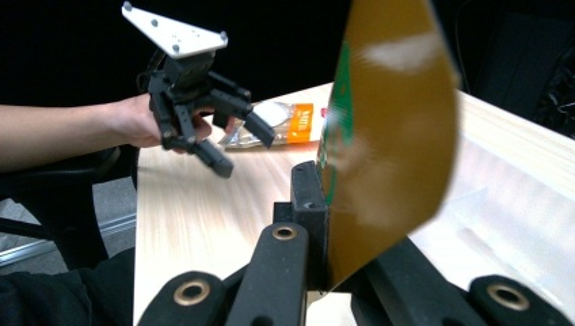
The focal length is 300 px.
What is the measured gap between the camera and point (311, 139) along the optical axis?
1.491 feet

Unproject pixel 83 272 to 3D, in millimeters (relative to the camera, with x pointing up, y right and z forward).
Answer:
(-151, -282, 405)

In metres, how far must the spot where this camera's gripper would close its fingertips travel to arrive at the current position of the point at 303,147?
0.36

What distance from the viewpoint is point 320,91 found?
631 mm

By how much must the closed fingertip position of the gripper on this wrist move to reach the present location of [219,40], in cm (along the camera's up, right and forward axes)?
(13.1, -7.8, 18.5)

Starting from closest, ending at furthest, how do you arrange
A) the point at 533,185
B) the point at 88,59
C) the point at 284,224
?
the point at 284,224, the point at 533,185, the point at 88,59

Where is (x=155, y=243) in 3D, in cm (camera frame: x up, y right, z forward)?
(-9.6, -15.6, 34.8)

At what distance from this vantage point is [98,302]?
0.36m

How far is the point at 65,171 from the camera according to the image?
1.320ft

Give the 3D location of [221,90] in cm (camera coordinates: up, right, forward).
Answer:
(8.2, -7.4, 33.4)

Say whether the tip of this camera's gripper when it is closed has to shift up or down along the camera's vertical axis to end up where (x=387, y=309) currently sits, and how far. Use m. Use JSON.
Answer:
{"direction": "down", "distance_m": 0.022}

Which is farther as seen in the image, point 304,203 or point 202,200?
point 202,200

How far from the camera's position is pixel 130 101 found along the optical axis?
0.36 m

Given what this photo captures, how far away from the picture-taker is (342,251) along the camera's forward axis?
7.0 centimetres

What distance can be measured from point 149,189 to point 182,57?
8.95 inches

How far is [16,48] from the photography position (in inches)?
26.40

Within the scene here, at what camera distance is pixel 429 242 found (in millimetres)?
307

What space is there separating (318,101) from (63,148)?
43.0 centimetres

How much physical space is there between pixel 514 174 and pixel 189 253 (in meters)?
0.33

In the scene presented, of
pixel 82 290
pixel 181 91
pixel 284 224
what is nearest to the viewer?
pixel 284 224

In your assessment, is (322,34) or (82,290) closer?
(82,290)

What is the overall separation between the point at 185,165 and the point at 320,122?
0.761 ft

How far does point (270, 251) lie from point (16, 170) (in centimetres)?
49.7

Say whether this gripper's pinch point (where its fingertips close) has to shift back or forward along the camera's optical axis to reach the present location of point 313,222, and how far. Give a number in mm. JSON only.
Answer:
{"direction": "back", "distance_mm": 33}

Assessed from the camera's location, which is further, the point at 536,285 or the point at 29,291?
the point at 29,291

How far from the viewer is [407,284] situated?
5.6 cm

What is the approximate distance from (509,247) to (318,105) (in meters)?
0.38
